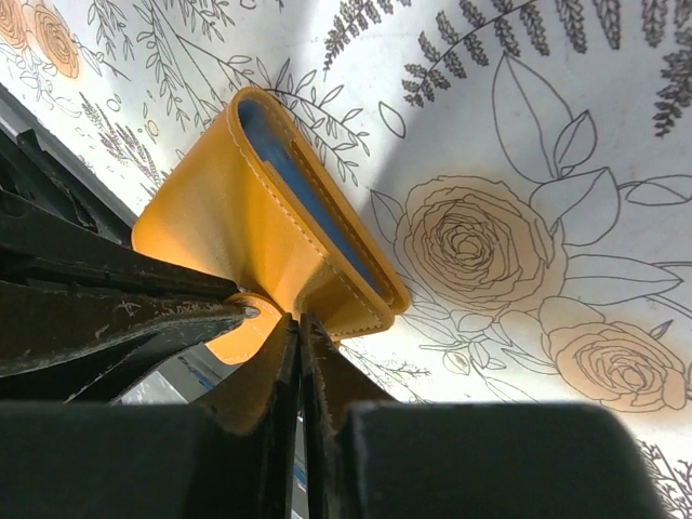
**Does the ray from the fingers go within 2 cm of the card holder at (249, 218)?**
No.

